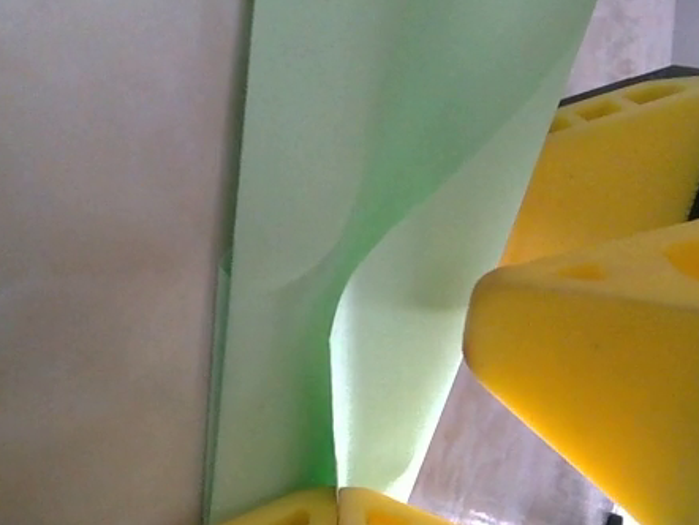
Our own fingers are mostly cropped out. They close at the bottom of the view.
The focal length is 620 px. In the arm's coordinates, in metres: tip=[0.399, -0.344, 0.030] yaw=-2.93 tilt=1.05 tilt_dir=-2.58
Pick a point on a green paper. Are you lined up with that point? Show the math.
Green paper: pixel (408, 75)
Going straight down, the gripper lands at: (278, 501)
Offset right in the picture ≈ 0.027 m
Offset up in the picture ≈ 0.069 m
Picture right, in the arm's axes = (cos(yaw), sin(yaw)) = (cos(-2.93), sin(-2.93)) = (-0.978, -0.210)
Picture up, in the arm's axes = (-sin(yaw), cos(yaw)) = (0.210, -0.978)
Move = offset right × picture right + offset up × picture up = 0.027 × (-0.978, -0.210) + 0.069 × (0.210, -0.978) = (-0.012, -0.073) m
Target = tip + move = (0.399, -0.344) + (-0.012, -0.073) = (0.387, -0.417) m
Distance to move = √((-0.012)² + (-0.073)²) = 0.074 m
Lined up (within 0.02 m)? 0.074 ≥ 0.02, so no
